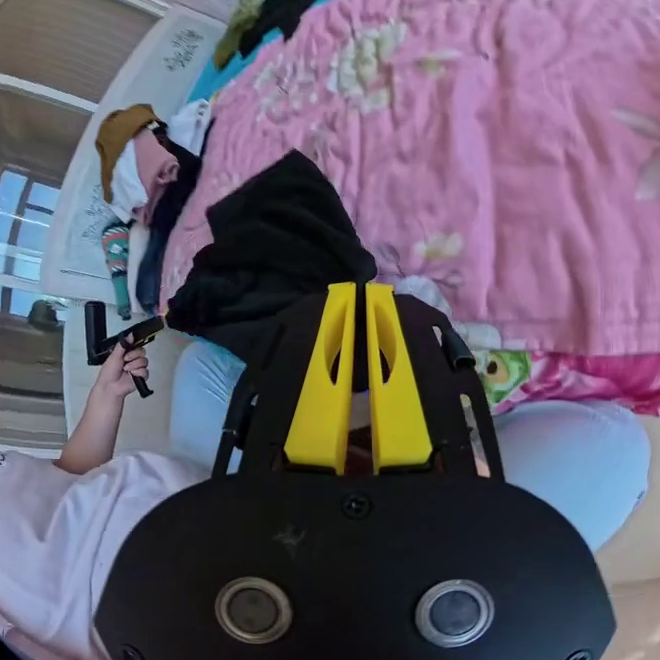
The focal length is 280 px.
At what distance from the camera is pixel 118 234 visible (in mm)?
681

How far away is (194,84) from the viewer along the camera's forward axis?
98.1 cm

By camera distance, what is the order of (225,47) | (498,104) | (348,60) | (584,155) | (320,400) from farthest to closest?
(225,47) → (348,60) → (498,104) → (584,155) → (320,400)

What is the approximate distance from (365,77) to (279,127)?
0.181 metres

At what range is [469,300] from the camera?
0.180 metres

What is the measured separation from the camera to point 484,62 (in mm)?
149

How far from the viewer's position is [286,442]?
6.7cm

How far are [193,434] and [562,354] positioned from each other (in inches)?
19.57

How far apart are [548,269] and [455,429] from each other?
14.2 centimetres

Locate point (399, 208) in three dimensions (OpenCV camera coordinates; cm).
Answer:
(5.8, -10.2, 21.6)

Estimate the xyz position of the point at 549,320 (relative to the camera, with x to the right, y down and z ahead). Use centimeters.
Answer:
(14.0, -0.1, 14.6)

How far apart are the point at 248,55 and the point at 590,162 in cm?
101.6

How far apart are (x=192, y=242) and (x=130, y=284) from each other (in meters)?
0.332

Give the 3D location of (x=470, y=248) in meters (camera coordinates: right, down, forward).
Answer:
(0.099, -0.056, 0.176)

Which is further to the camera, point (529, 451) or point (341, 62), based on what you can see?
point (341, 62)

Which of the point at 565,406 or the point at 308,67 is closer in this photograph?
the point at 565,406

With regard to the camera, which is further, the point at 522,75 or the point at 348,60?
the point at 348,60

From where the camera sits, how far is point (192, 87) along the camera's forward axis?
97.9 cm

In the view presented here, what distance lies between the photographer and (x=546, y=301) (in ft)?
0.472

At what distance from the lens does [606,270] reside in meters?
0.111

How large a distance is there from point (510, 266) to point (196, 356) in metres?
0.580

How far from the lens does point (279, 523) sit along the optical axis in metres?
0.048

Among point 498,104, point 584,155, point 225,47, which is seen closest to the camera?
point 584,155
